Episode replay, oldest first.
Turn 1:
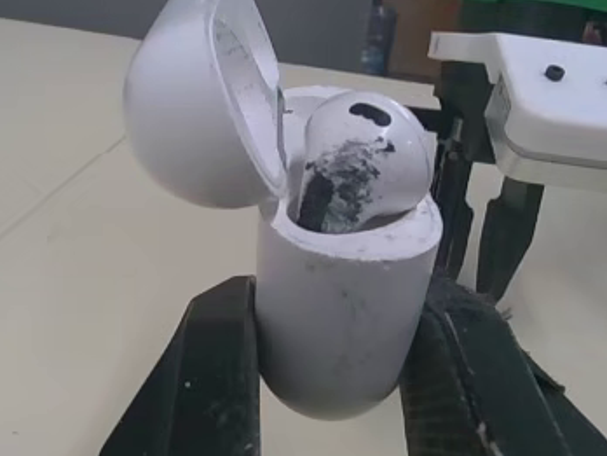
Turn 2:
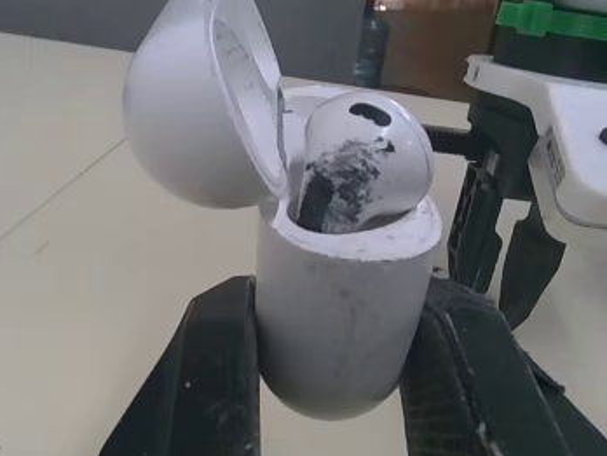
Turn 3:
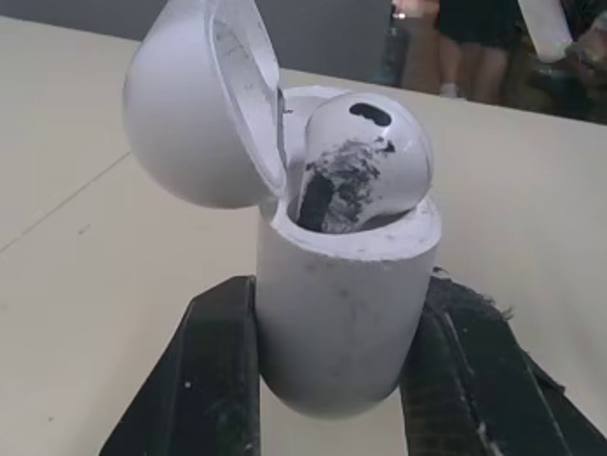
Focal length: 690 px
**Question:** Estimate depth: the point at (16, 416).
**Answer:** That's 210 millimetres.

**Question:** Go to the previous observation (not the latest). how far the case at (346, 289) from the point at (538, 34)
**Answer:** Straight line: 209 millimetres.

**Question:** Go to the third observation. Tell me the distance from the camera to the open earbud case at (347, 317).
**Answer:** Roughly 72 millimetres.

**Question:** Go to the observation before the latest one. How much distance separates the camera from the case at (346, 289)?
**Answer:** Looks like 71 millimetres.

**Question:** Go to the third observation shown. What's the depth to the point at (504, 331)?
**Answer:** Somewhere near 75 millimetres.

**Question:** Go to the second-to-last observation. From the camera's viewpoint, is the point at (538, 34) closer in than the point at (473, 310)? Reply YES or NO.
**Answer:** NO

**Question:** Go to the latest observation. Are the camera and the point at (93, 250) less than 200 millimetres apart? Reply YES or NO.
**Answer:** NO

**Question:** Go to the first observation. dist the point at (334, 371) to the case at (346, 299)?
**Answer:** About 10 millimetres.

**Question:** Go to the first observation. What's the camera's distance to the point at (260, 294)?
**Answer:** Somewhere near 79 millimetres.

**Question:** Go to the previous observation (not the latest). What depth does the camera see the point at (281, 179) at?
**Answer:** Around 73 millimetres.

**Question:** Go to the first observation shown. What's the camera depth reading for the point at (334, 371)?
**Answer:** It's 77 millimetres away.

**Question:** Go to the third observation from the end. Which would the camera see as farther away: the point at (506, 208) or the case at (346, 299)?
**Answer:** Probably the point at (506, 208).

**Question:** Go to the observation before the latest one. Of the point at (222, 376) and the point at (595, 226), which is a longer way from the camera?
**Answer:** The point at (595, 226) is farther.

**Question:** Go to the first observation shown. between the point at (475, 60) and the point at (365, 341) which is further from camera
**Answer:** The point at (475, 60) is farther.

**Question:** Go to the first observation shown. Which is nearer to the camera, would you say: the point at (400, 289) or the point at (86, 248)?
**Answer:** The point at (400, 289).

